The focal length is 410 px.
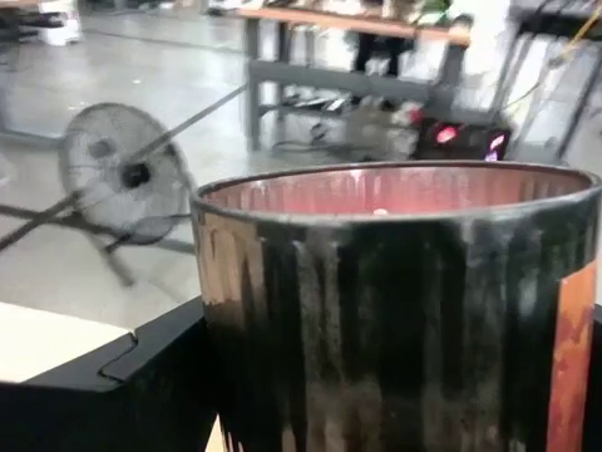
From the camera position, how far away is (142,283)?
1.64 metres

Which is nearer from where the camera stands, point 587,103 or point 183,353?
point 183,353

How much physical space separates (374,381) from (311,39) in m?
3.17

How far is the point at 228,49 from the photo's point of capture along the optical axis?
4844mm

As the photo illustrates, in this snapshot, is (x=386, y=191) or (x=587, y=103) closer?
(x=386, y=191)

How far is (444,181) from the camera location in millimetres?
116

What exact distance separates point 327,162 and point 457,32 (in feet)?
3.41

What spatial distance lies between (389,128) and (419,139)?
64.9 cm

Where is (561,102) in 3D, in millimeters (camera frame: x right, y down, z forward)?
(2285, -1087, 3326)

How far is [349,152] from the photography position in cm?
270.9

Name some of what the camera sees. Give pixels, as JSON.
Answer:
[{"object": "orange-filled glass jar", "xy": [395, 308]}]

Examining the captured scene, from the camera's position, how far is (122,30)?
17.227ft

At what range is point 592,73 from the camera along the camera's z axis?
232.6 centimetres

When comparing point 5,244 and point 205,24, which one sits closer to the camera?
point 5,244

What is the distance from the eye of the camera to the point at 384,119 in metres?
2.71

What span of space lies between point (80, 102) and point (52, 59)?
4.406 ft

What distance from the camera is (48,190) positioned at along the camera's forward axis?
2.17 metres

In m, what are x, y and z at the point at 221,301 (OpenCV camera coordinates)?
(-0.014, 0.013, 0.072)
